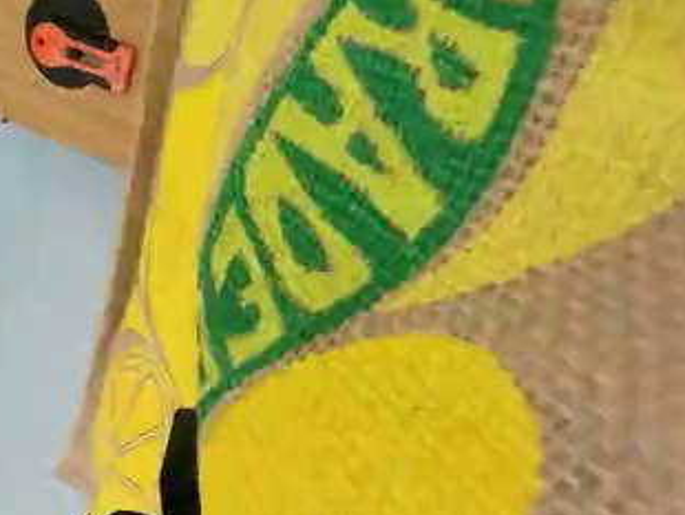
From the viewpoint of this photo, point x=29, y=98 is 1.7 ft away.
The range from the camera to point x=14, y=505 is 5.1 ft.
Point x=12, y=246 appears at a camera distance of 4.3 ft.
In the comparison between point x=118, y=102 and point x=16, y=423, the closer to the camera is point x=118, y=102.
The distance from point x=29, y=98 to point x=14, y=217 is 3.1 ft.
Point x=71, y=368 lies at roughly 4.6 ft from the camera.
Judging by eye, point x=14, y=217 is 4.2 ft from the camera.
